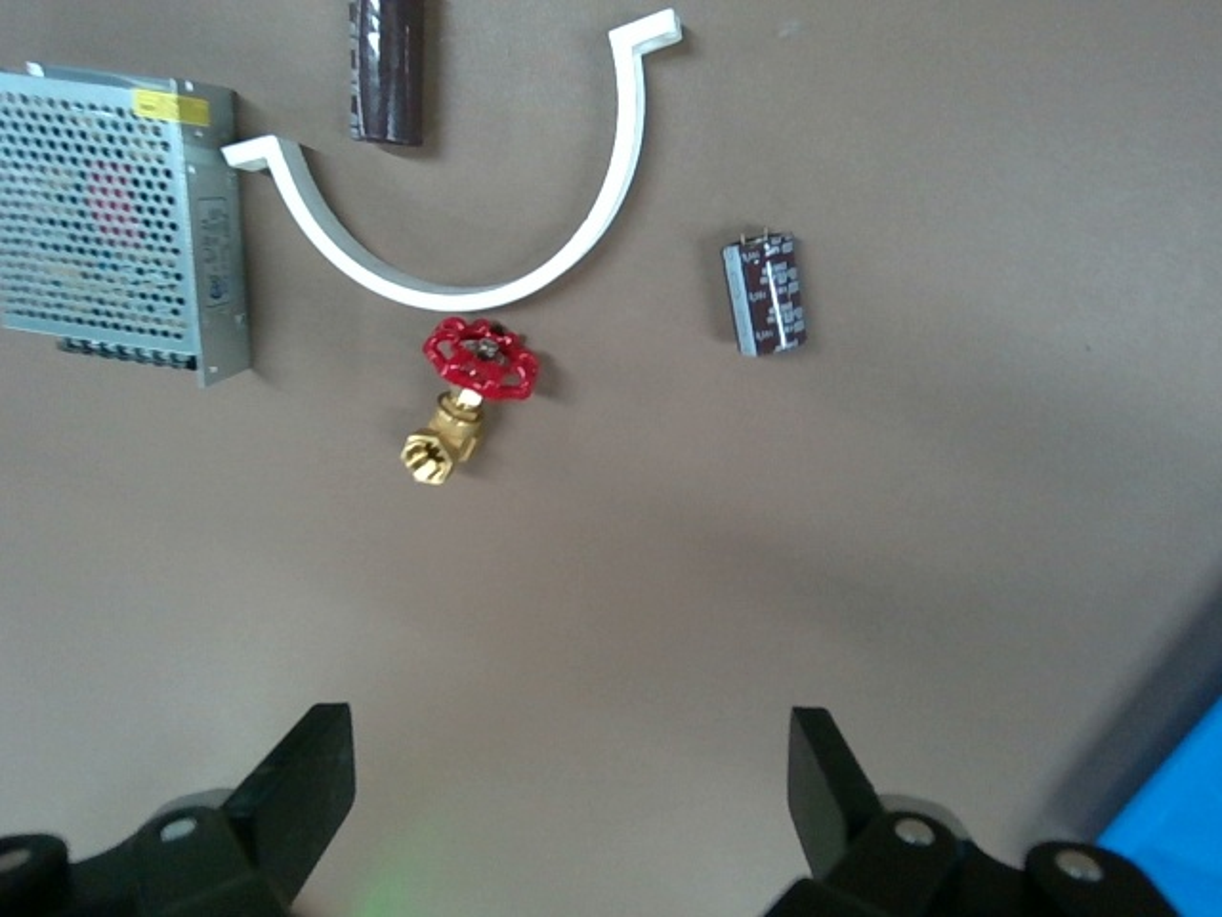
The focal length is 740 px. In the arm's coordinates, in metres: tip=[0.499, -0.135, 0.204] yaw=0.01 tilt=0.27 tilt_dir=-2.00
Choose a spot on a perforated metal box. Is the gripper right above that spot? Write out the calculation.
Perforated metal box: pixel (115, 228)
Going straight down, the gripper lands at: (646, 451)
Gap right in the picture ≈ -0.229 m
Gap up in the picture ≈ 0.110 m
Picture right, in the arm's axes = (cos(yaw), sin(yaw)) = (cos(0.01), sin(0.01)) = (1.000, 0.010)
Picture up, in the arm's axes = (-sin(yaw), cos(yaw)) = (-0.010, 1.000)
Move = gap right · picture right + gap up · picture up = -0.229 · (1.000, 0.010) + 0.110 · (-0.010, 1.000) = (-0.230, 0.108) m
Target = tip + move = (0.499, -0.135) + (-0.230, 0.108) = (0.269, -0.027) m
Length of the move = √((-0.230)² + 0.108²) = 0.254 m
Lined up (within 0.02 m)? 0.254 ≥ 0.02, so no
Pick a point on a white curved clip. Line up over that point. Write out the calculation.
White curved clip: pixel (506, 293)
Going straight down, the gripper lands at: (646, 451)
Gap right in the picture ≈ -0.058 m
Gap up in the picture ≈ 0.080 m
Picture right, in the arm's axes = (cos(yaw), sin(yaw)) = (cos(0.01), sin(0.01)) = (1.000, 0.010)
Picture up, in the arm's axes = (-sin(yaw), cos(yaw)) = (-0.010, 1.000)
Move = gap right · picture right + gap up · picture up = -0.058 · (1.000, 0.010) + 0.080 · (-0.010, 1.000) = (-0.059, 0.079) m
Target = tip + move = (0.499, -0.135) + (-0.059, 0.079) = (0.440, -0.056) m
Length of the move = √((-0.059)² + 0.079²) = 0.099 m
Already lined up (within 0.02 m)? 0.099 ≥ 0.02, so no
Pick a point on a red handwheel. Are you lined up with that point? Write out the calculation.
Red handwheel: pixel (480, 356)
Going straight down, the gripper lands at: (646, 451)
Gap right in the picture ≈ -0.070 m
Gap up in the picture ≈ 0.054 m
Picture right, in the arm's axes = (cos(yaw), sin(yaw)) = (cos(0.01), sin(0.01)) = (1.000, 0.010)
Picture up, in the arm's axes = (-sin(yaw), cos(yaw)) = (-0.010, 1.000)
Move = gap right · picture right + gap up · picture up = -0.070 · (1.000, 0.010) + 0.054 · (-0.010, 1.000) = (-0.071, 0.053) m
Target = tip + move = (0.499, -0.135) + (-0.071, 0.053) = (0.428, -0.082) m
Length of the move = √((-0.071)² + 0.053²) = 0.089 m
Lined up (within 0.02 m)? 0.089 ≥ 0.02, so no
